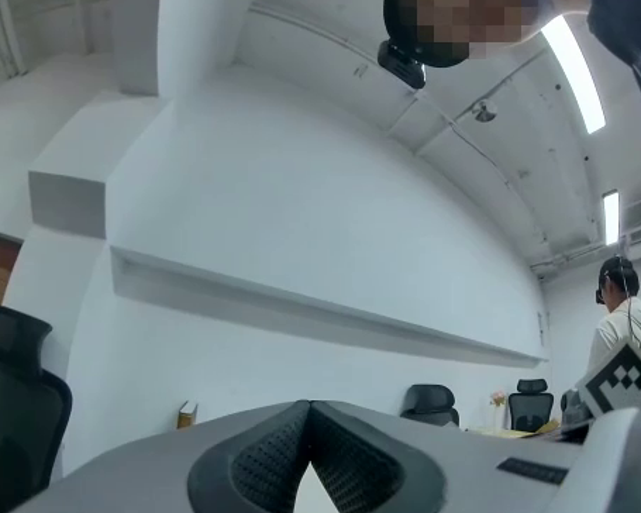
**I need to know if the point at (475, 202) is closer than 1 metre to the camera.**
no

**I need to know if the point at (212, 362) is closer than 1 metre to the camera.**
yes

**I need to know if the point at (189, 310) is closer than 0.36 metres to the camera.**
no

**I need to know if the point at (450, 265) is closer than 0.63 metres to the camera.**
no

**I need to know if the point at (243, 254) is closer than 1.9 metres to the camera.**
yes

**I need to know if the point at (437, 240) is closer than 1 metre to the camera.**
no

